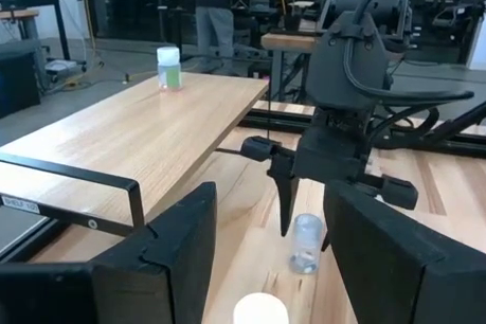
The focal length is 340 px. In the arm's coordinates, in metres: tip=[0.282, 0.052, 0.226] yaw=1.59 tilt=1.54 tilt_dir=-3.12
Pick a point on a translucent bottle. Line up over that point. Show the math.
Translucent bottle: pixel (304, 258)
Spot straight below the gripper: below the image
Offset right in the image ~ 0.069 m
Offset up in the image ~ 0.211 m
Image right, in the arm's axes = (cos(yaw), sin(yaw)) = (cos(1.59), sin(1.59)) = (-0.019, 1.000)
Image up, in the arm's axes = (-sin(yaw), cos(yaw)) = (-1.000, -0.019)
Move = offset right * image right + offset up * image up = 0.069 * (-0.019, 1.000) + 0.211 * (-1.000, -0.019) = (-0.212, 0.065) m
New position = tip + move = (0.282, 0.052) + (-0.212, 0.065) = (0.070, 0.117) m
Length of the move = sqrt((-0.212)**2 + 0.065**2) = 0.222 m
Lined up to begin with (within 0.02 m)? 0.222 >= 0.02, so no
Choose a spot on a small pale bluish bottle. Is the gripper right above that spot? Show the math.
Small pale bluish bottle: pixel (167, 53)
Spot straight below the gripper: below the image
Offset right in the image ~ -0.115 m
Offset up in the image ~ 0.416 m
Image right, in the arm's axes = (cos(yaw), sin(yaw)) = (cos(1.59), sin(1.59)) = (-0.019, 1.000)
Image up, in the arm's axes = (-sin(yaw), cos(yaw)) = (-1.000, -0.019)
Move = offset right * image right + offset up * image up = -0.115 * (-0.019, 1.000) + 0.416 * (-1.000, -0.019) = (-0.414, -0.123) m
New position = tip + move = (0.282, 0.052) + (-0.414, -0.123) = (-0.132, -0.071) m
Length of the move = sqrt((-0.414)**2 + (-0.123)**2) = 0.432 m
Lined up (within 0.02 m)? 0.432 >= 0.02, so no
